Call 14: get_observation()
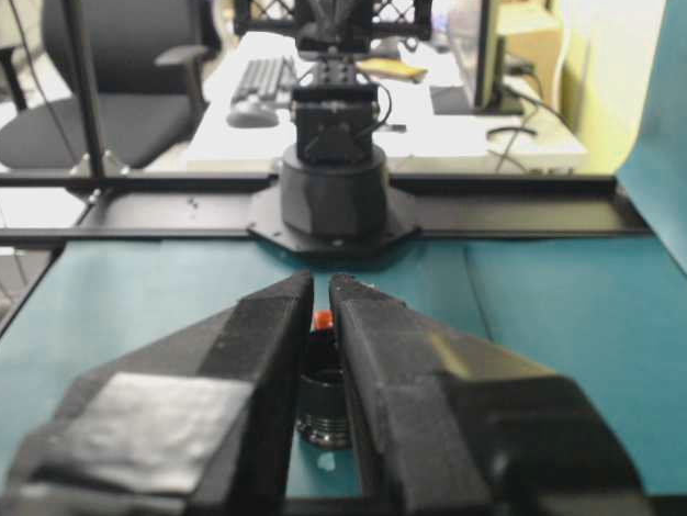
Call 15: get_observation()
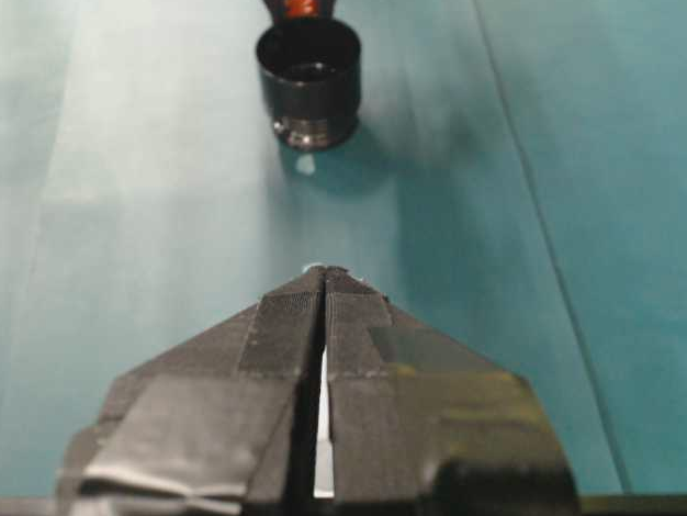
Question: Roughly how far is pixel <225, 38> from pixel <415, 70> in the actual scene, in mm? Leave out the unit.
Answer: 164

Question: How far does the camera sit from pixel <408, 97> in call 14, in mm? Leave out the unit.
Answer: 1453

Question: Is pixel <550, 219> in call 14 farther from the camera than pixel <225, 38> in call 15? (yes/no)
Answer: Yes

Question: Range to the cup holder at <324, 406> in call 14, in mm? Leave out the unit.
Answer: 484

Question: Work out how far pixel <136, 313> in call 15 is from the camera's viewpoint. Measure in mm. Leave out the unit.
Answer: 426

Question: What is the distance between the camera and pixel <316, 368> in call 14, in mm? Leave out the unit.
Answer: 562

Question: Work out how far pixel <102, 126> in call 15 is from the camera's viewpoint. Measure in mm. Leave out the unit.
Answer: 528

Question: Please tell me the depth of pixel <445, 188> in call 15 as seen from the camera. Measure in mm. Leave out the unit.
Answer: 475

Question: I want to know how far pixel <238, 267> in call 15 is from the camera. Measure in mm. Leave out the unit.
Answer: 443

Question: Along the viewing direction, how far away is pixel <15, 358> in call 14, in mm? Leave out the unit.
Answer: 616

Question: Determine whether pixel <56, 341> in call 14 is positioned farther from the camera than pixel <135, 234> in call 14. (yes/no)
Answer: No

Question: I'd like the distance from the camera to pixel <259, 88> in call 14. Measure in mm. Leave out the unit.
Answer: 1424

